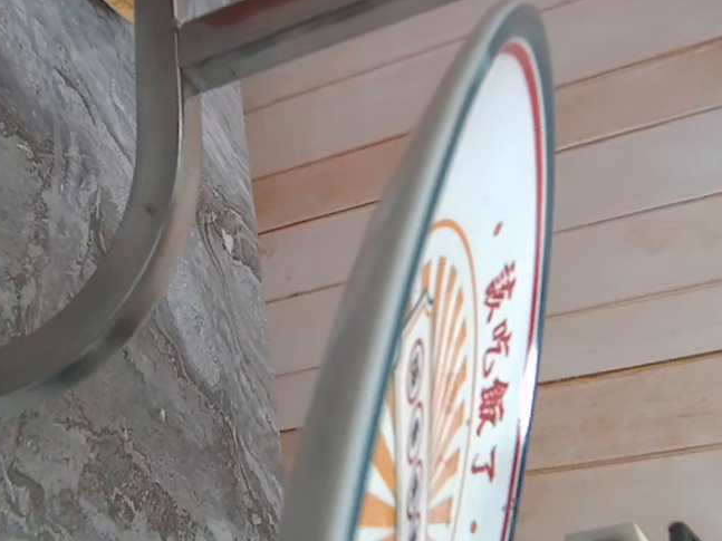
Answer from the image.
real distance point 89,218 to point 180,79:
25.1 centimeters
true distance point 609,139 to point 459,419:
57.1 centimeters
point 609,139 distance from viewpoint:
69.5 centimeters
point 459,419 z distance from camera:
17.2 centimeters
est. distance point 133,373 to point 590,228:
42.7 centimeters
point 89,218 depth value:
40.3 centimeters
